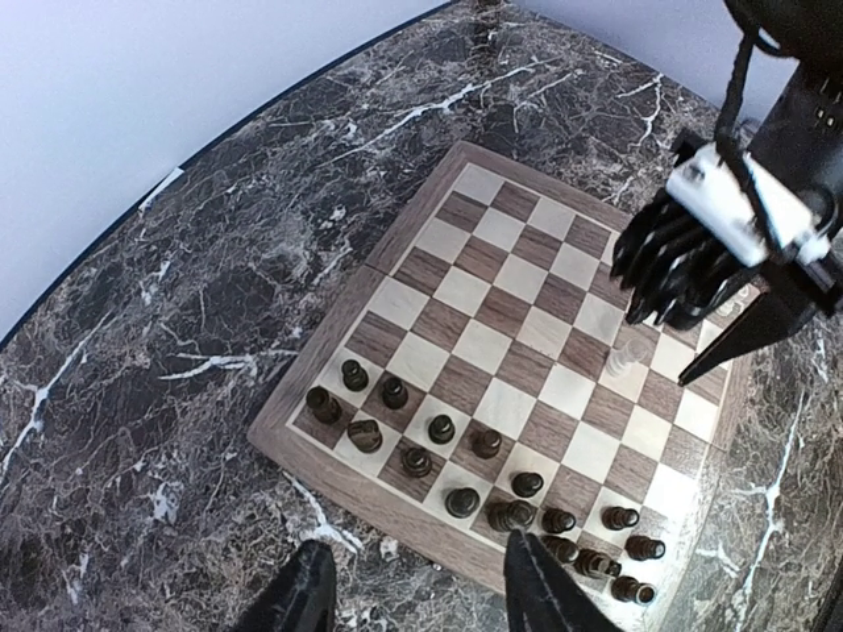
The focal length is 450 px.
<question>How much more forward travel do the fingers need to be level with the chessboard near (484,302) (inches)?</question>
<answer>approximately 8.4in</answer>
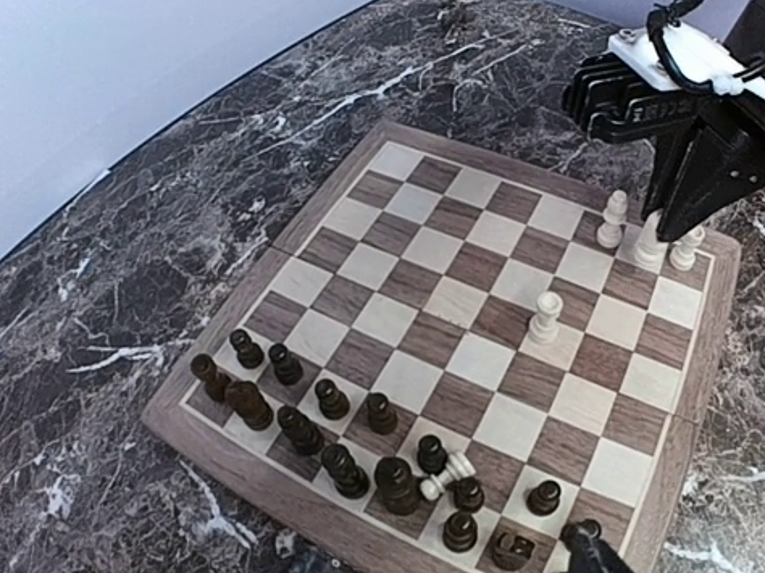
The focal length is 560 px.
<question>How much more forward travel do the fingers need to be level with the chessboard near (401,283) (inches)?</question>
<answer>approximately 9.6in</answer>
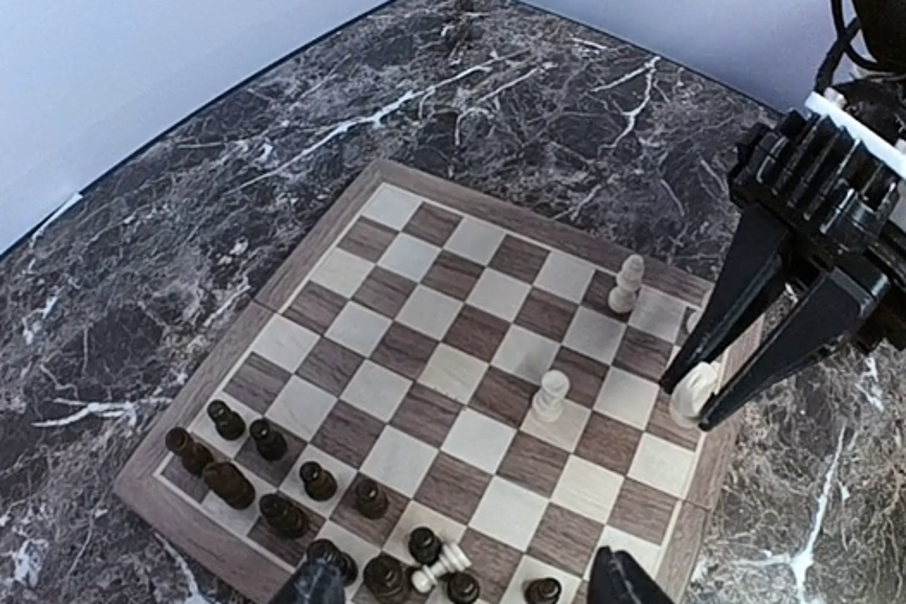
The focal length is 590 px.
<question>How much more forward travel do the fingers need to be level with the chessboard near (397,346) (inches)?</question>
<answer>approximately 8.7in</answer>
